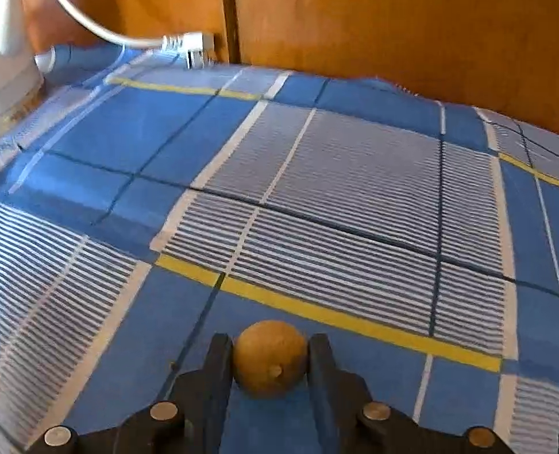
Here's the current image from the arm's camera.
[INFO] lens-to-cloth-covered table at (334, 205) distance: 18.2 cm
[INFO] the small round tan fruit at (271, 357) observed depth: 10.4 cm
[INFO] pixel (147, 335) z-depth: 13.5 cm
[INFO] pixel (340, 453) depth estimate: 6.4 cm
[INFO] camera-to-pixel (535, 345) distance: 12.6 cm
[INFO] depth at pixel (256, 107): 24.9 cm
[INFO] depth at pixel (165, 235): 16.9 cm
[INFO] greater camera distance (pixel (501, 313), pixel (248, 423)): Pixel (501, 313)
